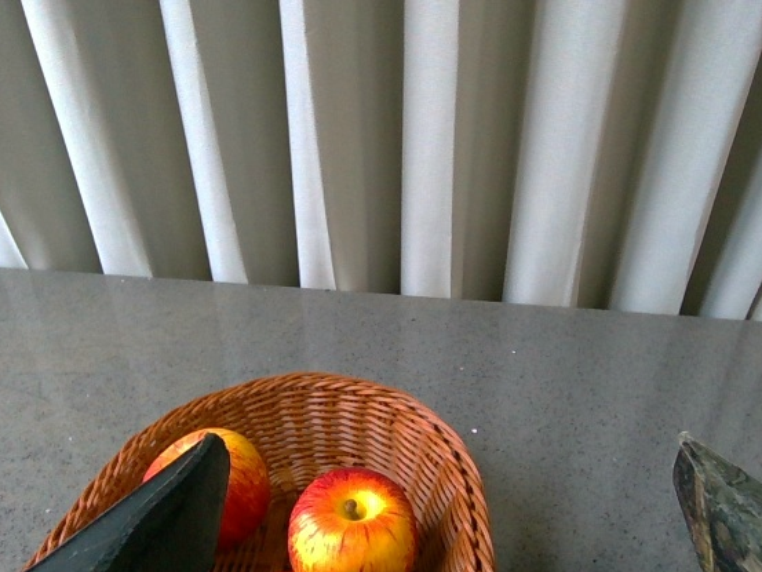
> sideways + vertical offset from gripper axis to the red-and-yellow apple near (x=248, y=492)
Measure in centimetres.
9.5 centimetres to the left and 17.1 centimetres down
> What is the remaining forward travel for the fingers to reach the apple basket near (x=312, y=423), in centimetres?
about 25.1 centimetres
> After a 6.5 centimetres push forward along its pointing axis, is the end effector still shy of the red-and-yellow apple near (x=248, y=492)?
yes
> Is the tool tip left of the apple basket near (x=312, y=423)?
no
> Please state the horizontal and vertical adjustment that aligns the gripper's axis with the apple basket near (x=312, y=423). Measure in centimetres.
7.2 centimetres to the left and 19.5 centimetres down
